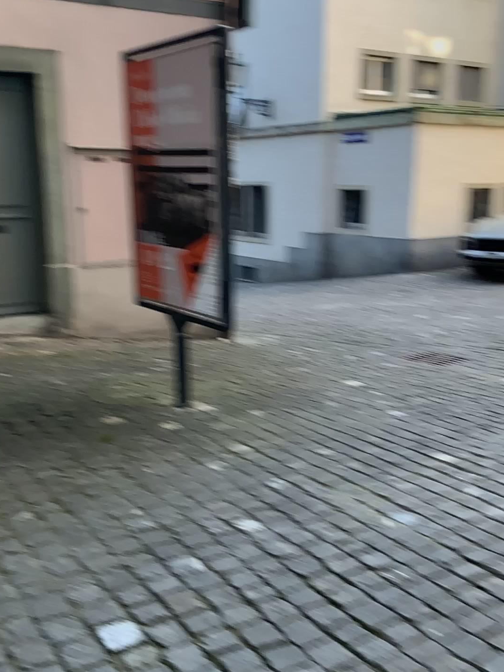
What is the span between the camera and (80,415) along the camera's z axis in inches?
151

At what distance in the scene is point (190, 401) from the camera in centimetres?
422

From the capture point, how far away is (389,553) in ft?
8.22

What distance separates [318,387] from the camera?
4.71 metres

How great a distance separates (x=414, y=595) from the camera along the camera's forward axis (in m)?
2.24

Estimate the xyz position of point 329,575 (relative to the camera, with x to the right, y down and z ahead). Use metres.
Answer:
(0.24, 0.75, 2.35)

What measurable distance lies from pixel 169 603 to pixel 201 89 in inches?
115

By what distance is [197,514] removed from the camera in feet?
8.97

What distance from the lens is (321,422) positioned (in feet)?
13.0

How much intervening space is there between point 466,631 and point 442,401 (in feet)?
8.17

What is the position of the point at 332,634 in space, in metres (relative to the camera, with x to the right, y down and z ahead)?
(0.22, 0.81, 2.03)

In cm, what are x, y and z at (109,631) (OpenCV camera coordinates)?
(-38, 79, 200)

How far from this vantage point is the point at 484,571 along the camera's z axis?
2.40 metres

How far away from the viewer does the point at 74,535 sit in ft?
8.30
